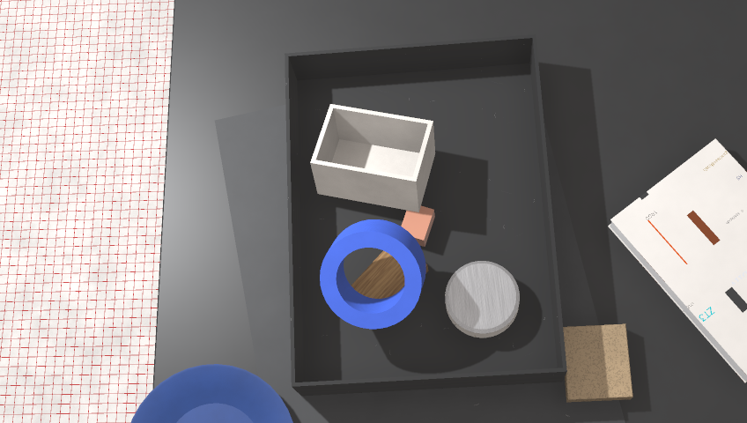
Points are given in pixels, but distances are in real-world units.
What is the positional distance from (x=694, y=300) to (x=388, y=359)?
0.354 meters

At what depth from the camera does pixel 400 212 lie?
1.365 m

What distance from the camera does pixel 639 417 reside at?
50.19 inches

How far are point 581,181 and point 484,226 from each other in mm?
130

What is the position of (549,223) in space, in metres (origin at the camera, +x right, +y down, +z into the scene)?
(0.198, 0.013, 1.276)

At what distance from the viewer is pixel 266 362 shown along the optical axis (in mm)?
1328

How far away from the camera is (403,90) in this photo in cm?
141.1

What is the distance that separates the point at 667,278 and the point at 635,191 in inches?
4.68

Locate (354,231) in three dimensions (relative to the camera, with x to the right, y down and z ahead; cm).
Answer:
(-2.1, 2.2, 123.3)

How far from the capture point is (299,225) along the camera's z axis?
1.364 m

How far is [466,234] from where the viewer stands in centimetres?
135.0

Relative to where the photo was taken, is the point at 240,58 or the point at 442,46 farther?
the point at 240,58

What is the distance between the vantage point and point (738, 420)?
1.264 meters

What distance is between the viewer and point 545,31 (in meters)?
1.423

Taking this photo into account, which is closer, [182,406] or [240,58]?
[182,406]

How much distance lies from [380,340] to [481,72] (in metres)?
0.357

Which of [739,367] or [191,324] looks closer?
[739,367]
